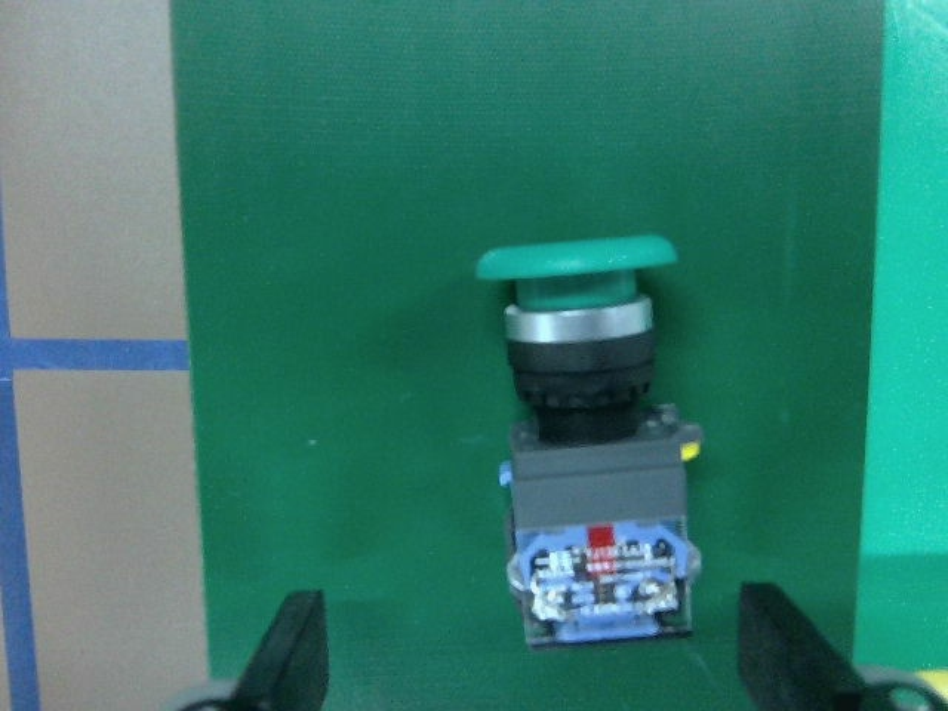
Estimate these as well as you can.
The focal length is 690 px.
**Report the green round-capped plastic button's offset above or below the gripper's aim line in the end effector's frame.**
up 7.6 cm

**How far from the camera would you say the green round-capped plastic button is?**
13.0 cm

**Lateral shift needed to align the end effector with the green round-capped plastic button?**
right 0.9 cm

